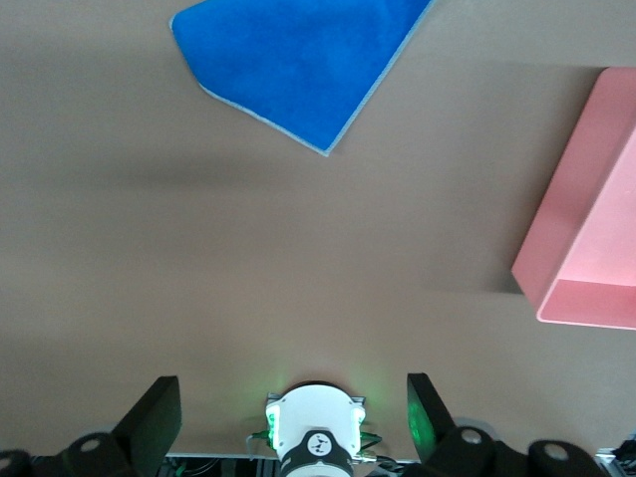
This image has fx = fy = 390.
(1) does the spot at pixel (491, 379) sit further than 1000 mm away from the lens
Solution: No
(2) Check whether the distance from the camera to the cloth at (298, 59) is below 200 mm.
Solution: No
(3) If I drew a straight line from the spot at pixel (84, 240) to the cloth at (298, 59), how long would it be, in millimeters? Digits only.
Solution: 392
